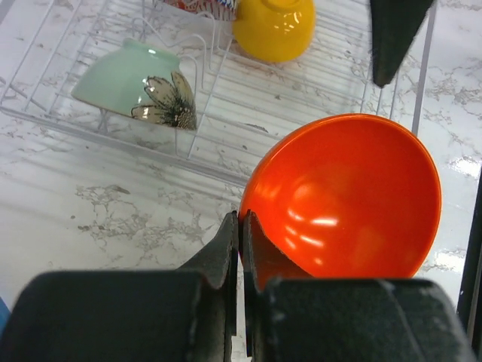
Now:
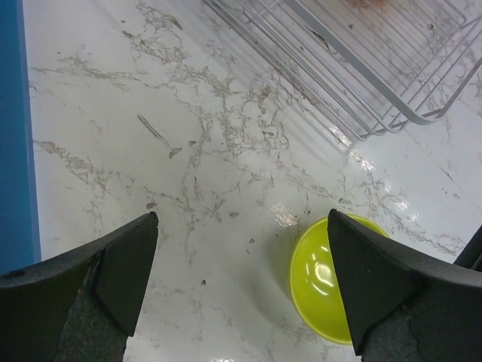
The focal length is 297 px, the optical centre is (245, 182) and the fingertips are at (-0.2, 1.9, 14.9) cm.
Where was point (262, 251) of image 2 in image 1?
out of view
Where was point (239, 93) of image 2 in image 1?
[211, 227]
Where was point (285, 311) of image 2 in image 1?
out of view
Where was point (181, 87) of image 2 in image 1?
[157, 251]
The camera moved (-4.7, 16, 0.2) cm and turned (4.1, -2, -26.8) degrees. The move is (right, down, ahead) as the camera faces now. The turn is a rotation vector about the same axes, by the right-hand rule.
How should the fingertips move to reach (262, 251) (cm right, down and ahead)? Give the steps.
Match in image 1: out of view, so can't triangulate
Depth by eye ≈ 30.9 cm
Right of the camera = (x − centre x) × depth ÷ focal length = (262 − 245) × 30.9 ÷ 297 = 1.8 cm
Down from the camera = (y − centre y) × depth ÷ focal length = (251 − 182) × 30.9 ÷ 297 = 7.2 cm
Offset = (right, down, depth) − fingertips = (1.8, 7.2, 30.9) − (-0.2, 1.9, 14.9) = (2.0, 5.3, 16.0) cm
Between the fingers? no
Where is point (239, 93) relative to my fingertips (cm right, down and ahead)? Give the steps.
Match in image 1: (211, 227)
Lens distortion: small
Without the rotation = (211, 227) rotated by (-4.1, 2, 26.8) degrees = (199, 230)
Disparity in y = 230 − 93 = 137 px
Pixels from centre = 230 − 182 = 48 px
Depth = (focal length × move down − pixels from centre × move ahead) ÷ disparity = (297 × 16 − 48 × 0.2) ÷ 137 = (4752 − 9.6) ÷ 137 = 4742.4 ÷ 137 = 34.6 cm
Right of the camera = (x − centre x) × depth ÷ focal length = (239 − 245) × 34.6 ÷ 297 = -0.7 cm
Down from the camera = (y − centre y) × depth ÷ focal length = (93 − 182) × 34.6 ÷ 297 = -10.4 cm
Offset = (right, down, depth) − fingertips = (-0.7, -10.4, 34.6) − (-0.2, 1.9, 14.9) = (-0.5, -12.3, 19.7) cm
Between the fingers? no
